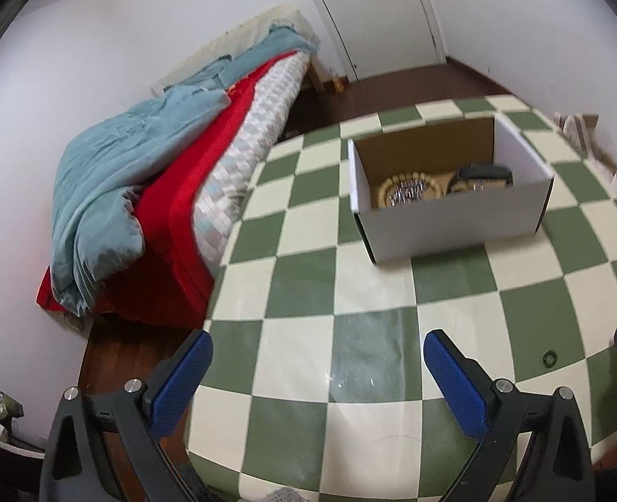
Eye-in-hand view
(1) When you look at this picture and think about how far things are from the camera, which would you say is nearer, point (194, 426) or point (448, 157)?
Solution: point (194, 426)
(2) Find the distance between point (469, 132) and the camera.
Solution: 22.8 centimetres
(3) Which has the larger distance to the camera, point (317, 463) or point (270, 276)?
Solution: point (270, 276)
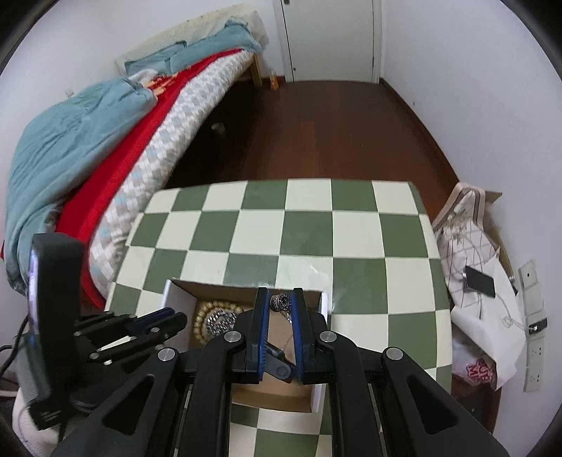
(4) When you look at this picture and think about how far things are from the camera, which would you say is nearer, point (381, 152) or point (158, 76)?
Solution: point (381, 152)
(5) Find the distance between point (451, 176) and the camera.
Solution: 83.9 centimetres
(6) Which has the larger distance to the camera, point (405, 108) or point (262, 413)?
Solution: point (405, 108)
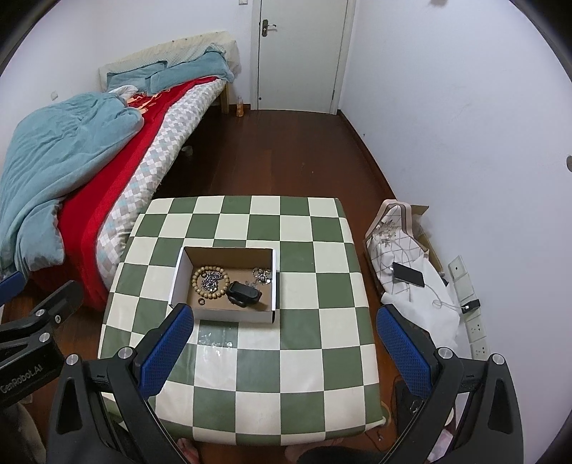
(7) When you look at this picture and think about how far things are from the camera, which would you say is nearer, point (222, 176) or point (175, 226)?
Solution: point (175, 226)
(8) Find the distance between point (274, 190) and the camera.
Solution: 128.2 centimetres
(9) Which has the larger distance to the camera, point (297, 161) or point (129, 295)?
Solution: point (297, 161)
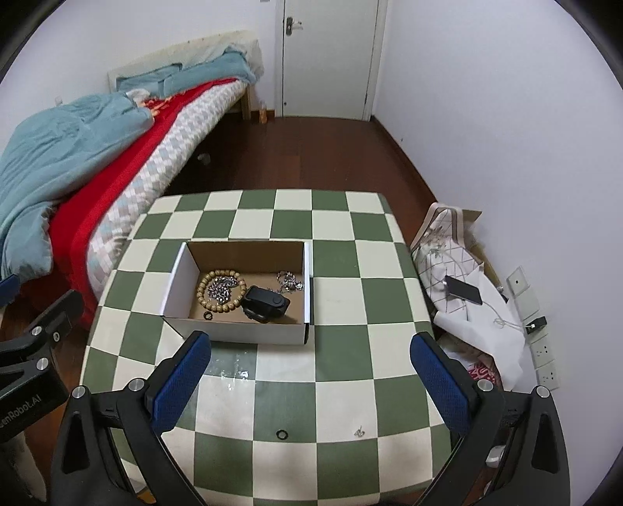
(10) When you look at this picture and think about how far things are from the camera, which would you say is nearer, point (263, 414) or point (335, 117)?
Solution: point (263, 414)
(11) Find the distance between point (245, 113) and the camera.
Solution: 188.6 centimetres
(12) Which has the larger distance to the camera, point (196, 273) or point (234, 97)?
Solution: point (234, 97)
